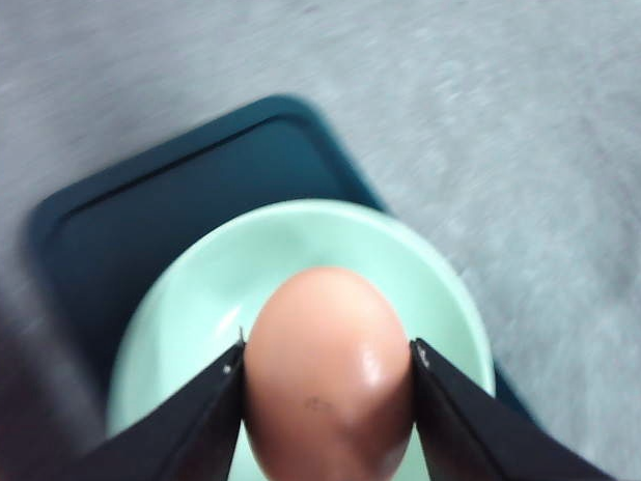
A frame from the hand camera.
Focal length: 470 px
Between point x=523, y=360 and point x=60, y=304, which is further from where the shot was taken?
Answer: point x=523, y=360
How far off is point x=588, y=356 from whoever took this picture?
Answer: 259 mm
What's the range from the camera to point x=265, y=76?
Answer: 283 mm
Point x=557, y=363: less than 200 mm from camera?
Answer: no
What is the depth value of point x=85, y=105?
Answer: 258 mm
